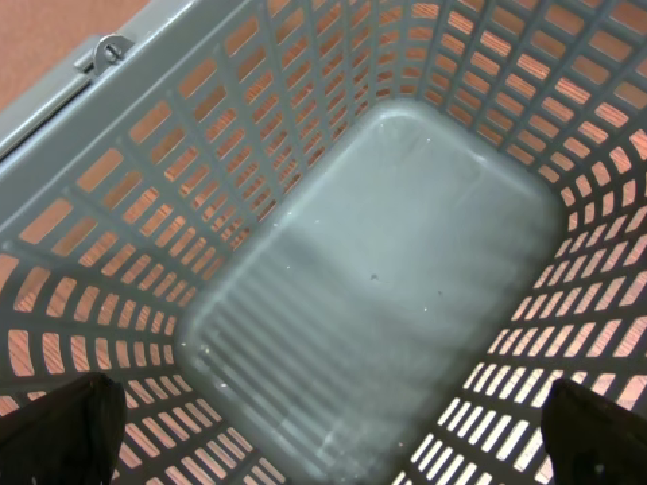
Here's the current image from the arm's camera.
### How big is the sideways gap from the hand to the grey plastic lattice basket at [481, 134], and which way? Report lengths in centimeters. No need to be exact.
15 cm to the right

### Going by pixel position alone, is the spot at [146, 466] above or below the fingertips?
below

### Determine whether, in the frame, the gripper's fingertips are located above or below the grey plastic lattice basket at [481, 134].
below

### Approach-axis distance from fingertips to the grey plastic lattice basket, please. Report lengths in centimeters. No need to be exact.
roughly 37 cm

